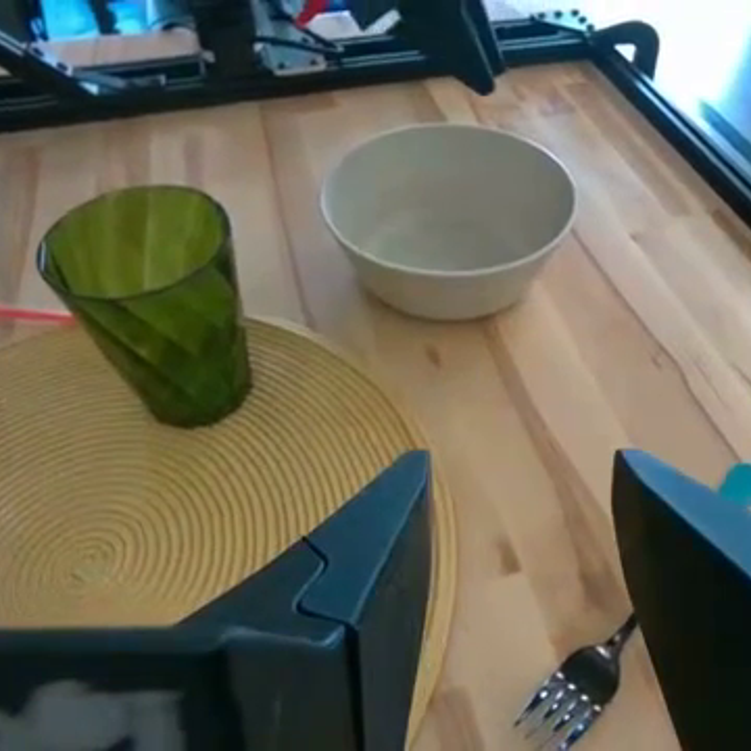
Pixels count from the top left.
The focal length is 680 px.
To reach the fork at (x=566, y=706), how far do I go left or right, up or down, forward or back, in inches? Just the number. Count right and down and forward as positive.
1.2, 7.4, 5.2
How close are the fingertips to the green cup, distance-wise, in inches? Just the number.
13.2
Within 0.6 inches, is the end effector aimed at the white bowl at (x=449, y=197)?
No
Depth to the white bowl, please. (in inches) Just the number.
20.3
